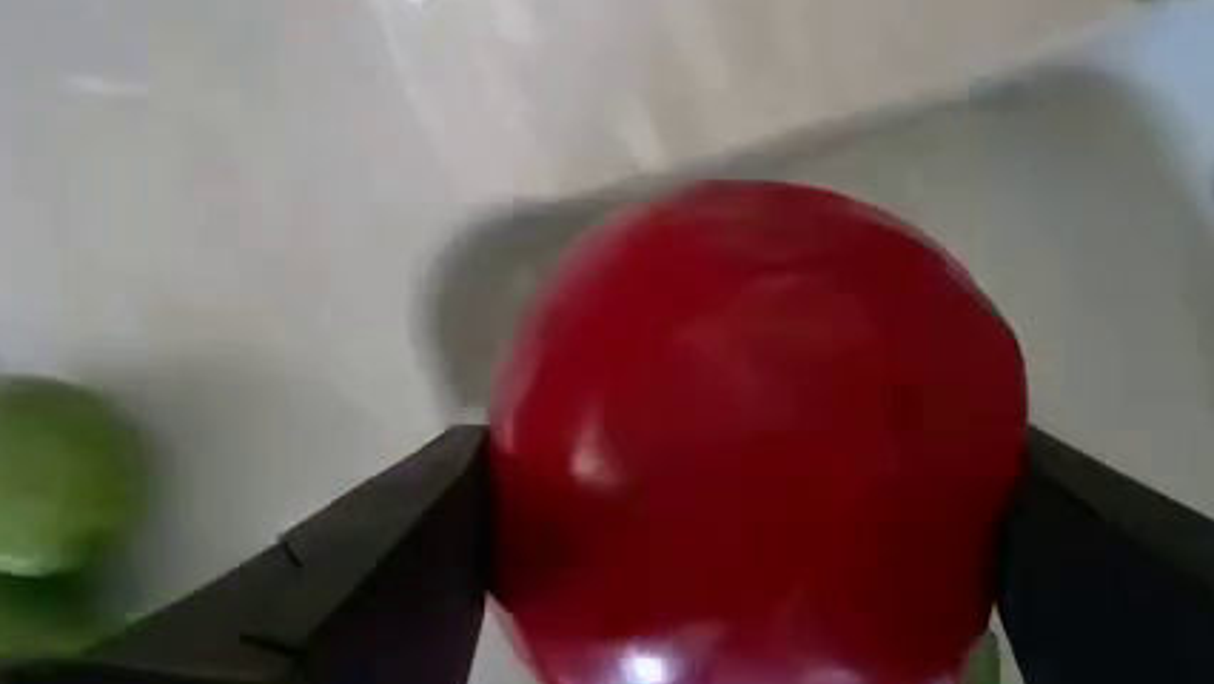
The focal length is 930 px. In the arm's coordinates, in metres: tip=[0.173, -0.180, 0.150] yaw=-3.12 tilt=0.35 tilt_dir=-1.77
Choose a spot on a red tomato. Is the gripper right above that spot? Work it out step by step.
Red tomato: pixel (750, 477)
Spot straight below the gripper: (741, 473)
Gap right in the image ≈ -0.003 m
Gap up in the image ≈ 0.004 m
Image right, in the arm's axes = (cos(yaw), sin(yaw)) = (cos(-3.12), sin(-3.12)) = (-1.000, -0.022)
Image up, in the arm's axes = (-sin(yaw), cos(yaw)) = (0.022, -1.000)
Move = gap right * image right + gap up * image up = -0.003 * (-1.000, -0.022) + 0.004 * (0.022, -1.000) = (0.003, -0.004) m
Goal = tip + move = (0.173, -0.180) + (0.003, -0.004) = (0.176, -0.184) m
Length of the move = sqrt(0.003^2 + (-0.004)^2) = 0.005 m
Lined up (within 0.02 m)? 0.005 < 0.02, so yes
